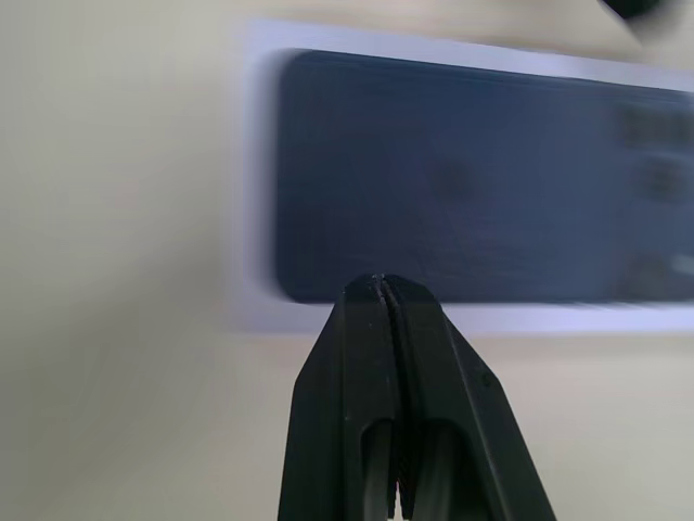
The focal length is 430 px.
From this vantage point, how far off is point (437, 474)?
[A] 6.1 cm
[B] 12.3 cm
[A] 6.1 cm
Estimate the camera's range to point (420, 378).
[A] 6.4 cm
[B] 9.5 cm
[A] 6.4 cm
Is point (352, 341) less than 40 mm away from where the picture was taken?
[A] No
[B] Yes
[A] No
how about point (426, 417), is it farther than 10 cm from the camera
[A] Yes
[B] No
[B] No
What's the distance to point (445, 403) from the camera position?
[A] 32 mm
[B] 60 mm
[B] 60 mm
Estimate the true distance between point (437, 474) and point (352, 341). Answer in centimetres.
2.2 cm
